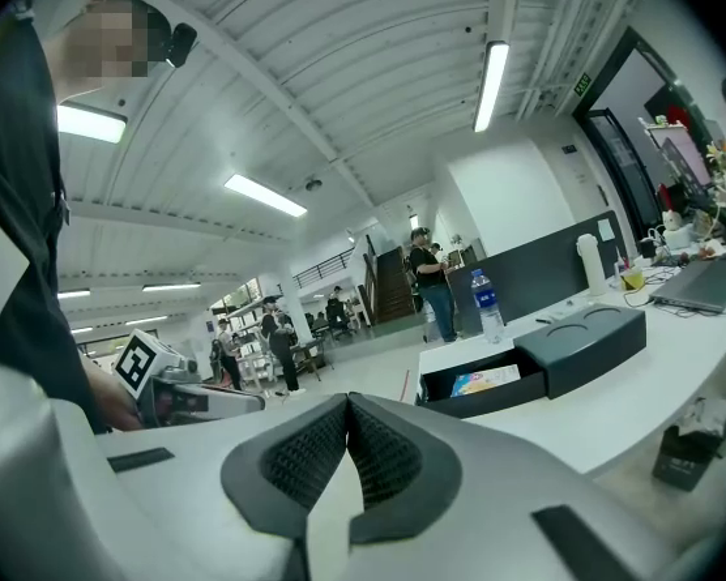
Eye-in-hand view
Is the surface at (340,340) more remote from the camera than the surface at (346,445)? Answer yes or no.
Yes.
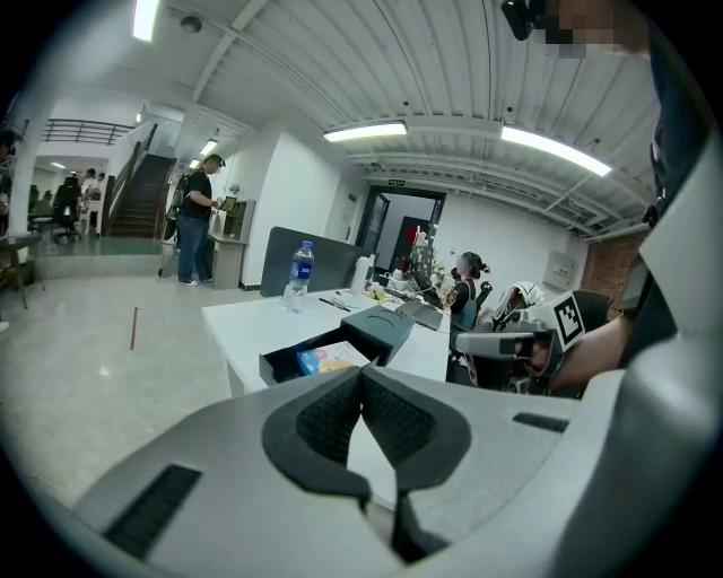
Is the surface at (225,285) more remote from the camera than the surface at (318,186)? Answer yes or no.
No.
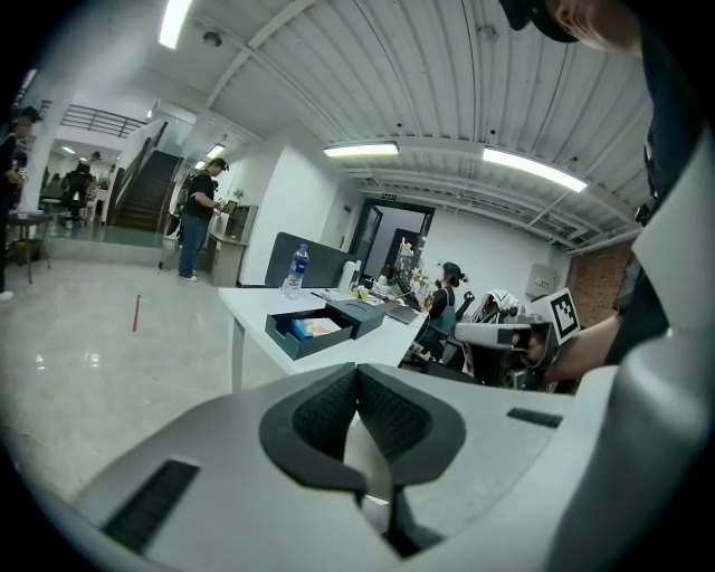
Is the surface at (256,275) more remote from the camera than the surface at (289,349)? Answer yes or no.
Yes.
